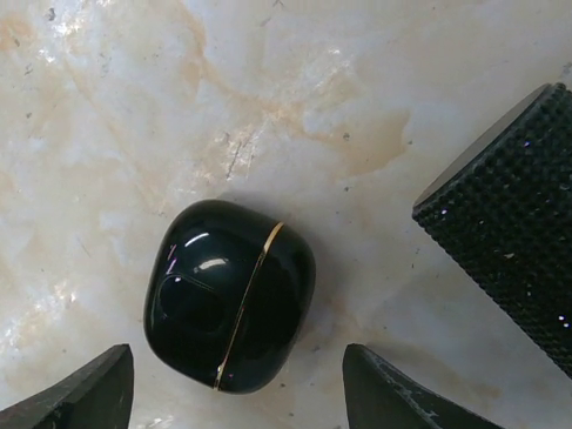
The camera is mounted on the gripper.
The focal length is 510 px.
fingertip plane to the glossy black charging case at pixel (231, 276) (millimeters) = 6
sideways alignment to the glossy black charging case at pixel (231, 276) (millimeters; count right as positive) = -1
